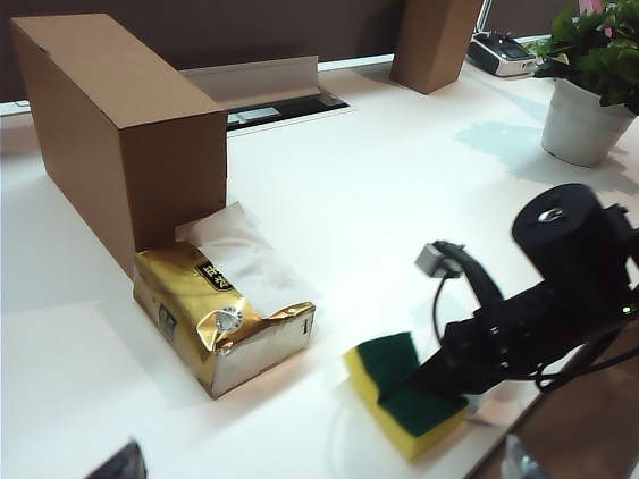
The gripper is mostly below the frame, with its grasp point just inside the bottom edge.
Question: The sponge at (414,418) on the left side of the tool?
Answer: No.

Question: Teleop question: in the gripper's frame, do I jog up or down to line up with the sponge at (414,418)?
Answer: Down.

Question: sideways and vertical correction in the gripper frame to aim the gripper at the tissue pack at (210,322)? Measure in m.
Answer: Left by 0.122 m / down by 0.165 m.

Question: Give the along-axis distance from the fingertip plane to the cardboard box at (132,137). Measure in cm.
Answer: Approx. 32.2 cm.

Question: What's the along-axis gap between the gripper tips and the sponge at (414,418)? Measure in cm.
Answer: Approx. 23.7 cm.

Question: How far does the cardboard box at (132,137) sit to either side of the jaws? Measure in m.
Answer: Left by 0.177 m.

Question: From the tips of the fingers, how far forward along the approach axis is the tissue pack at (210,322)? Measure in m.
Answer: Approx. 0.266 m.

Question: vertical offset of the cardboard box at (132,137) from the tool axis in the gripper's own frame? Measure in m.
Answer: Down by 0.033 m.

